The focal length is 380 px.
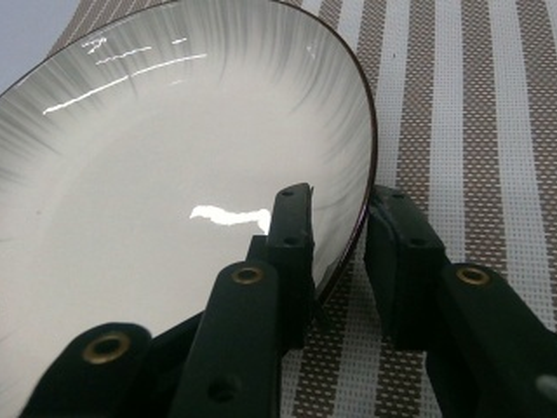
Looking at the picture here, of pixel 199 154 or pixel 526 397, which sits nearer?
pixel 526 397

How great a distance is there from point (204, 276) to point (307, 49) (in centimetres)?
9.1

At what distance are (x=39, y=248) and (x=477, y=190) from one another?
177 millimetres

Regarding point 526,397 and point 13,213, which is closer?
point 526,397

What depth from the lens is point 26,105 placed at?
6.99 inches

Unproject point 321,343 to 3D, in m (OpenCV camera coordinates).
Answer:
(0.013, 0.041, 0.115)

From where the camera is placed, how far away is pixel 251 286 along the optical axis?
0.06 m

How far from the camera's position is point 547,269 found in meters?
0.10

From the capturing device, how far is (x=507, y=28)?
0.476ft

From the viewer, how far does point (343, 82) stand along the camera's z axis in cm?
12.4

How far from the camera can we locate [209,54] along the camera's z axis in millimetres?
172

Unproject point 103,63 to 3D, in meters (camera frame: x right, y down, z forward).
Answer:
(-0.080, -0.067, 0.179)

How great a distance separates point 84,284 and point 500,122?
0.547 ft

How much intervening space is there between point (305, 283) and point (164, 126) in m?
0.13

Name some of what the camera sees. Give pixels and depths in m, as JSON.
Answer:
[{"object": "mat", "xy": [498, 131], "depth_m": 0.124}]

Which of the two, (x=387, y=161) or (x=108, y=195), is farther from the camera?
(x=108, y=195)

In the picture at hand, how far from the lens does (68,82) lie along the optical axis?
0.18 metres

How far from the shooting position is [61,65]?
178 mm
